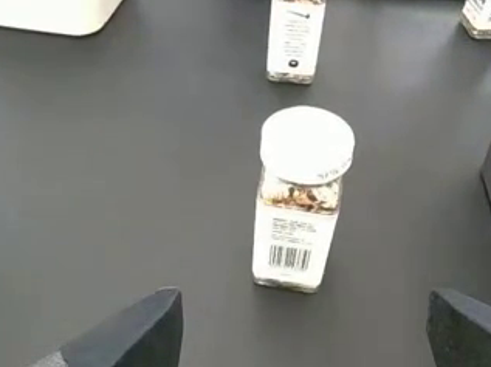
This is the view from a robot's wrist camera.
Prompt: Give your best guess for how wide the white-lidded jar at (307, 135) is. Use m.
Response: My estimate is 0.041 m.

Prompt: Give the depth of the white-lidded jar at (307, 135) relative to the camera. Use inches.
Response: Depth: 9.6 in.

